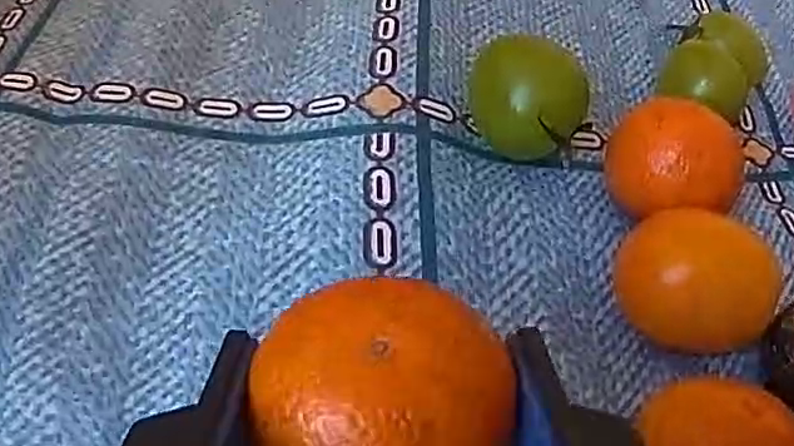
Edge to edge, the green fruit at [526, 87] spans 3.4 cm.
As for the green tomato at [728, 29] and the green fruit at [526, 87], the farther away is the green tomato.
